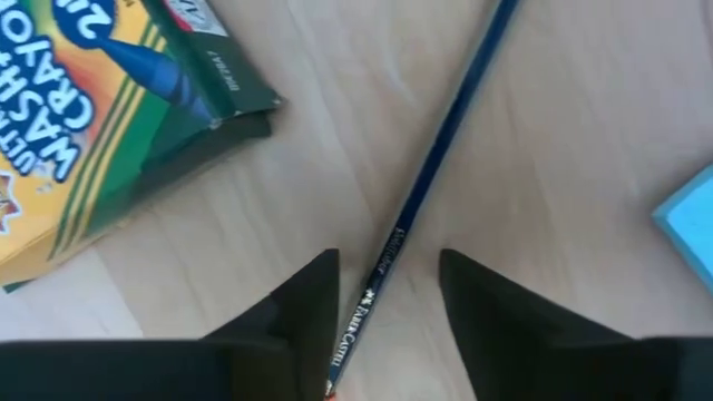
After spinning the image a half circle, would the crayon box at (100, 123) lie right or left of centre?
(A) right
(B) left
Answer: A
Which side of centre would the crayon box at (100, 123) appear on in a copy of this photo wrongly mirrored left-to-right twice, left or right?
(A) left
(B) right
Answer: A
